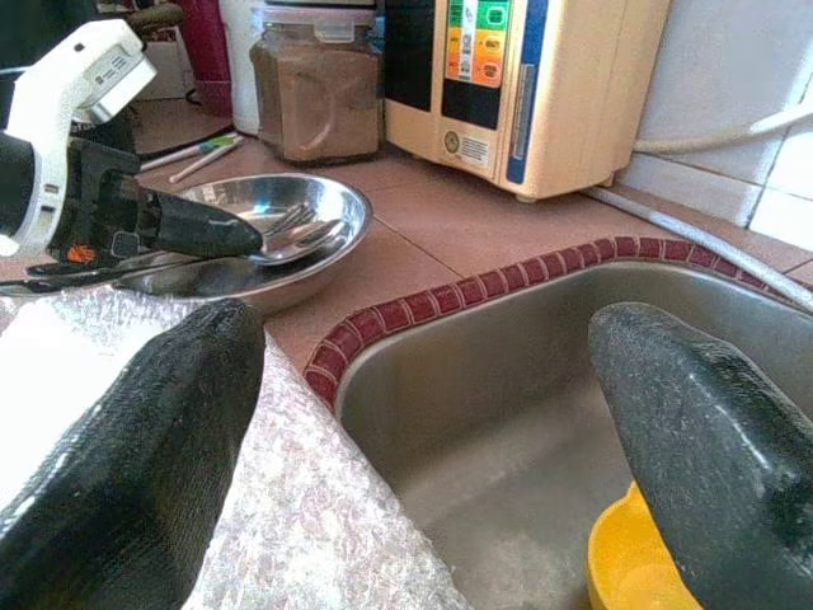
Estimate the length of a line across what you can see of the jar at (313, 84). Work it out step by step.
Actual size ≈ 12.4 cm
Opposite edges: (256, 86), (377, 82)
Size in the image = √((377 - 256)² + (86 - 82)²) = 121 px
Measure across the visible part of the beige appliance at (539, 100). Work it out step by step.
Actual size ≈ 23.9 cm
Opposite edges: (386, 100), (643, 100)
Size in the image = 643 - 386 = 257 px
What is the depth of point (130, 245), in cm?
24.2
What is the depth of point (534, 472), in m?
0.382
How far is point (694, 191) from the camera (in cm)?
44.1
